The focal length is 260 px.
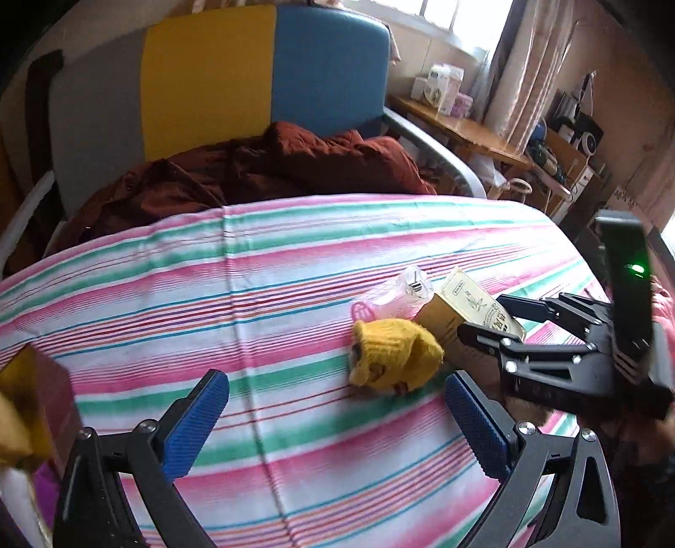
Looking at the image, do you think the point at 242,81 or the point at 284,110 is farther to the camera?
the point at 284,110

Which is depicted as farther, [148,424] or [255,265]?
[255,265]

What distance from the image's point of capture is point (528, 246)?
1.208 feet

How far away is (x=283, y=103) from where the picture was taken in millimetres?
576

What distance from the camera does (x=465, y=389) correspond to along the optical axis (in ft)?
0.296

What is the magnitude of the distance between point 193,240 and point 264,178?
305 millimetres

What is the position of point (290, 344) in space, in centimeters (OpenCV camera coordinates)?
(-3.5, 3.9, 19.8)

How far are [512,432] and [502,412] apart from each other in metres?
0.012

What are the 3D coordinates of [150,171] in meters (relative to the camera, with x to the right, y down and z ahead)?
(-0.352, -0.236, 0.358)

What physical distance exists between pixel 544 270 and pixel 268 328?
0.445m

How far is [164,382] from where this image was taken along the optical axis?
0.156 meters

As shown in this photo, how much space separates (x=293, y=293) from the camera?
22.5 cm

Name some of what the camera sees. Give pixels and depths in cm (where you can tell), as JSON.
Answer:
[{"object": "yellow sock", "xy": [392, 358], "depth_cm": 14.9}, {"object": "box", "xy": [439, 324], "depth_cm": 20.0}, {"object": "dark red wall", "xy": [47, 387]}]

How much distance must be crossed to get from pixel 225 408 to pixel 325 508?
3.87 inches

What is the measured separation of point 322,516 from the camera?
0.411 feet

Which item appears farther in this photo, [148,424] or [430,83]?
[430,83]

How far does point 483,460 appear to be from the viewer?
66mm

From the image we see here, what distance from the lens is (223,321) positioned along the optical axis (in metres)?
0.197
